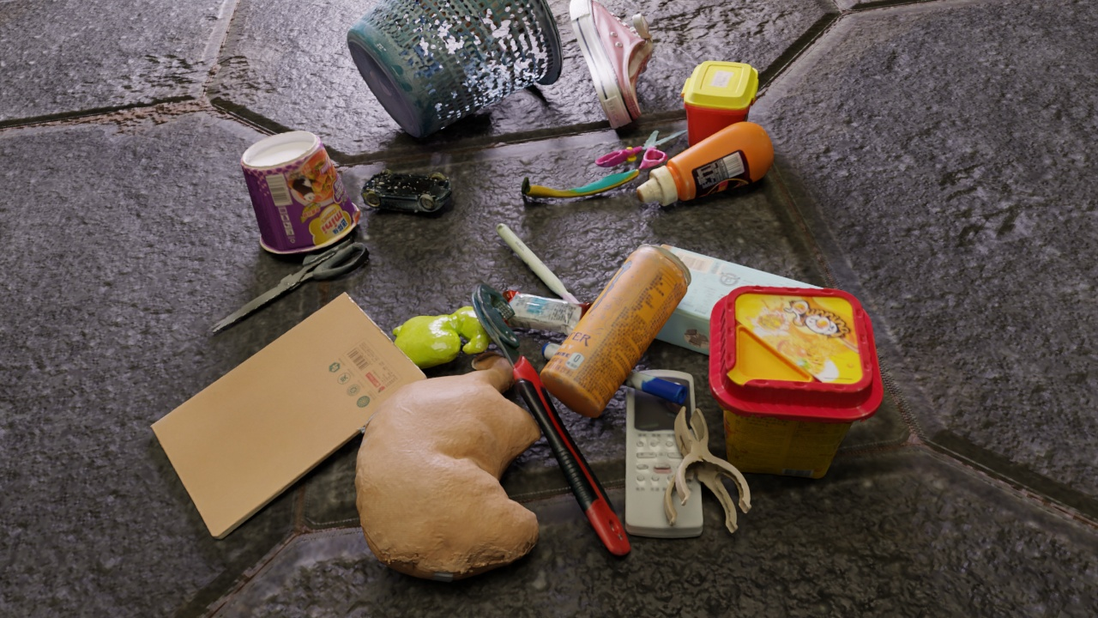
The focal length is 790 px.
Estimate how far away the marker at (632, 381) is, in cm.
67.0
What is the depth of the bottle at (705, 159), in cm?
84.7
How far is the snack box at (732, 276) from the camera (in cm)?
70.1
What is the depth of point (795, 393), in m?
0.535
